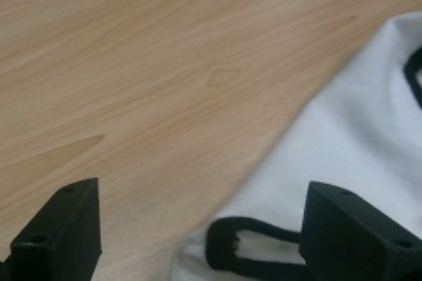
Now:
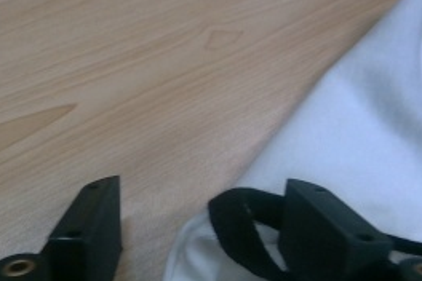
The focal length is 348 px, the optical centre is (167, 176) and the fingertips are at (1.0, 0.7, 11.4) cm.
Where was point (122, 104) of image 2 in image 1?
[141, 134]
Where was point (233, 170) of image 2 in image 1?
[232, 184]
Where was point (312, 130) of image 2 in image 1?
[297, 149]
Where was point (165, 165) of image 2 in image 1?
[177, 181]
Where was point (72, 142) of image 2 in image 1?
[102, 166]
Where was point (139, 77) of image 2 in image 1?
[155, 111]
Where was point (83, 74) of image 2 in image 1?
[110, 110]
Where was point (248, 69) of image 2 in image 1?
[245, 101]
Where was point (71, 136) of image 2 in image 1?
[101, 161]
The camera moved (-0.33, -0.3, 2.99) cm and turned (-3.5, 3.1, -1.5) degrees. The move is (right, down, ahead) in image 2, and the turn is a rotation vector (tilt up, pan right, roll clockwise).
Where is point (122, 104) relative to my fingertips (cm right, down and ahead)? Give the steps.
Same point in image 1: (141, 134)
Lens distortion: small
Corrected for the turn = (141, 134) rotated by (3.5, -3.1, 1.5) degrees = (123, 111)
Disparity in y = 111 - 104 = 7 px, too small to triangulate
Estimated depth ≈ 13.6 cm
Right of the camera = (x - centre x) * depth / focal length = (122 - 167) * 13.6 / 348 = -1.8 cm
Down from the camera = (y - centre y) * depth / focal length = (104 - 176) * 13.6 / 348 = -2.8 cm
From the fingertips = (right, down, depth) - fingertips = (-1.8, -2.8, 13.6) - (1.0, 0.7, 11.4) = (-2.8, -3.5, 2.2) cm
Between the fingers? no
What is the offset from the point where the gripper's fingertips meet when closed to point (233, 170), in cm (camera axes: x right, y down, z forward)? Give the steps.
Same point in image 1: (232, 184)
Lens distortion: small
Corrected for the turn = (232, 184) rotated by (3.5, -3.1, 1.5) degrees = (213, 164)
Disparity in x = 213 - 233 = -20 px
Pixels from centre = 213 - 167 = 46 px
Depth = (focal length * move right - pixels from centre * move ahead) / disparity = (348 * (-0.33) - 46 * 2.99) / (-20) = (-114.84 - 137.54) / (-20) = -252.38 / (-20) = 12.6 cm
Right of the camera = (x - centre x) * depth / focal length = (233 - 167) * 12.6 / 348 = 2.4 cm
Down from the camera = (y - centre y) * depth / focal length = (170 - 176) * 12.6 / 348 = -0.2 cm
From the fingertips = (right, down, depth) - fingertips = (2.4, -0.2, 12.6) - (1.0, 0.7, 11.4) = (1.4, -0.9, 1.2) cm
Between the fingers? no
